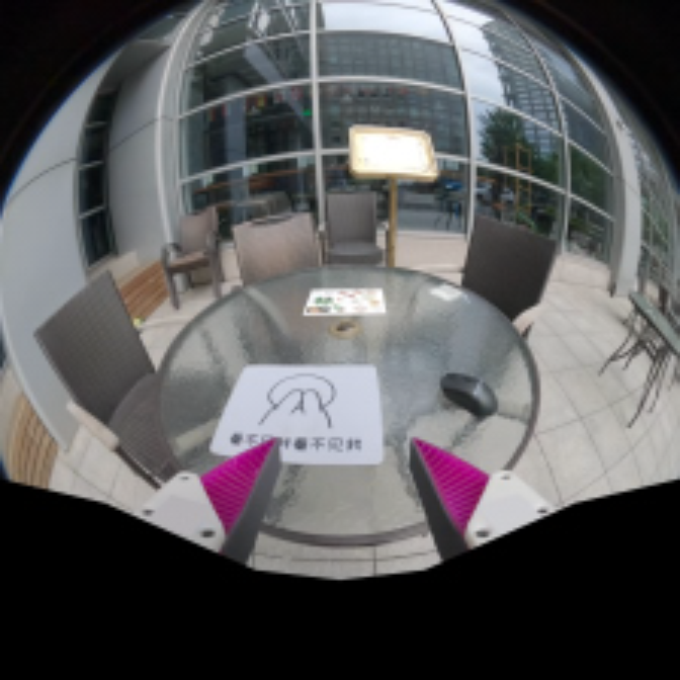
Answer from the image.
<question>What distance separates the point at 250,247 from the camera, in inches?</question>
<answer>The point at 250,247 appears at a camera distance of 57.2 inches.</answer>
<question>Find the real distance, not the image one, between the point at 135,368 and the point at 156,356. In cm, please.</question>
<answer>Between the point at 135,368 and the point at 156,356, the distance is 110.2 centimeters.</answer>
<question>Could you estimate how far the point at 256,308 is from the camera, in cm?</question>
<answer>Relative to the camera, the point at 256,308 sits at a depth of 75.5 centimeters.</answer>
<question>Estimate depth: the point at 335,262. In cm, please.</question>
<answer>The camera sees the point at 335,262 at a depth of 228.9 centimeters.</answer>
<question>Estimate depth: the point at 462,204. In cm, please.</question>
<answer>The point at 462,204 sits 276.2 centimeters from the camera.</answer>
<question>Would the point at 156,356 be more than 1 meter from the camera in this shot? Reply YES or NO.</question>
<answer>YES</answer>
